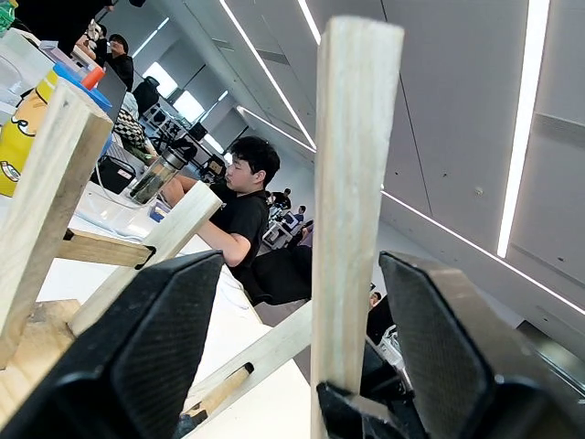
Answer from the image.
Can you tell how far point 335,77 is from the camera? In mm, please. around 81 mm
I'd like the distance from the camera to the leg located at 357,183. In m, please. around 0.085 m
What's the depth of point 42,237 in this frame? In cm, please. around 18.9 cm
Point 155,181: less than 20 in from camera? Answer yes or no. no
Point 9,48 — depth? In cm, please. around 95.4 cm
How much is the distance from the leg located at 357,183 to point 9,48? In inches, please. around 59.9 in
